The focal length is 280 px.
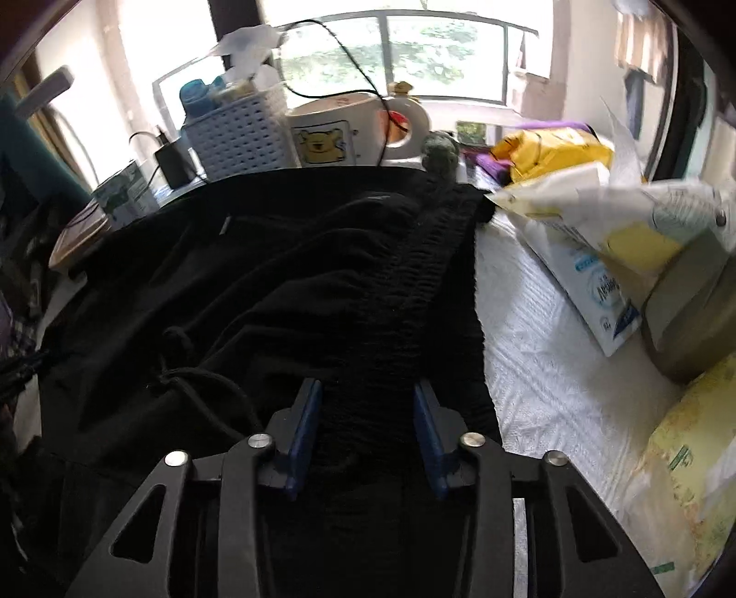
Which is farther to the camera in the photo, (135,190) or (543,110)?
(543,110)

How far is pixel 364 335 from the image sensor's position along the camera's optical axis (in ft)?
0.432

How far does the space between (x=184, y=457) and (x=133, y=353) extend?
0.152m

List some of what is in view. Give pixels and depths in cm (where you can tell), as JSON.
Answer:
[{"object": "steel flask", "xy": [690, 322]}, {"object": "mug", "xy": [340, 129], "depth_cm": 22.9}, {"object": "ribbed waistband", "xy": [427, 275], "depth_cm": 14.0}]

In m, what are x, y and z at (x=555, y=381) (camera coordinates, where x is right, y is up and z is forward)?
(0.101, -0.036, 0.123)

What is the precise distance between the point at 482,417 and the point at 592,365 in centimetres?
7.8

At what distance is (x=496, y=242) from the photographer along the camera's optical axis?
0.617 ft

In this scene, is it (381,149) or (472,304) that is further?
(381,149)

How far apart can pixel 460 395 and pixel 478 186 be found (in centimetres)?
19.1

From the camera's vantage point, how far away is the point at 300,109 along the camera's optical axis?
0.791ft

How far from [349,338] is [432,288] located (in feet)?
0.153

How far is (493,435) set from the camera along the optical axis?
11.1 cm

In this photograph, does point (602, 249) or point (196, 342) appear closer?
point (602, 249)

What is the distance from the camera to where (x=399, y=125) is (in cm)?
25.7

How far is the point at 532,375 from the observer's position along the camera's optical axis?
0.128 metres

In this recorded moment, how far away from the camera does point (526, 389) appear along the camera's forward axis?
0.125m

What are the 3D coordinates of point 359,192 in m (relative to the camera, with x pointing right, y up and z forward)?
(-0.004, 0.098, 0.217)

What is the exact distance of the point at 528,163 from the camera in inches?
6.80
